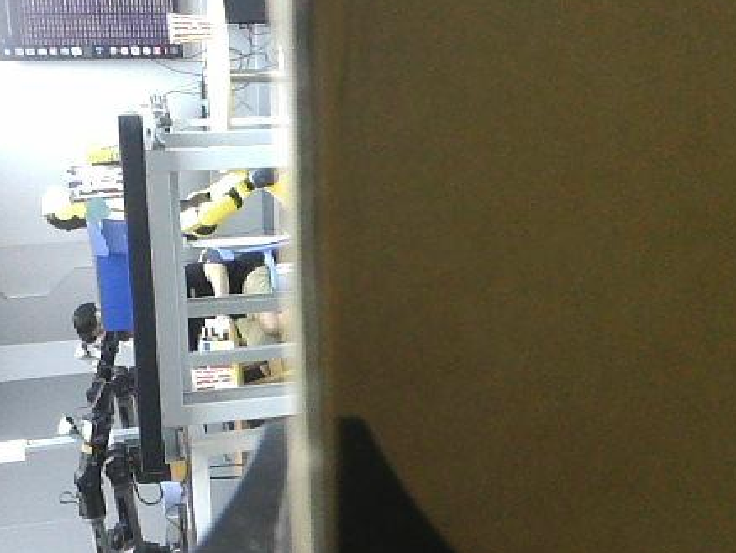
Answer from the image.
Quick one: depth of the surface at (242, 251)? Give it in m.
3.38 m
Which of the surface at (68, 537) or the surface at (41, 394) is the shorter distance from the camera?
The surface at (68, 537)
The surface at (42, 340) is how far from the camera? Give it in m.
4.21 m
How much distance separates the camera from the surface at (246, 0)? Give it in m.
4.00 m
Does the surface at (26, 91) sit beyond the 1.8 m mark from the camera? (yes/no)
Yes
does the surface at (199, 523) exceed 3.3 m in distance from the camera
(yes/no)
No
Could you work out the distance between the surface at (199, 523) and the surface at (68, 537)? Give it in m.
1.68 m
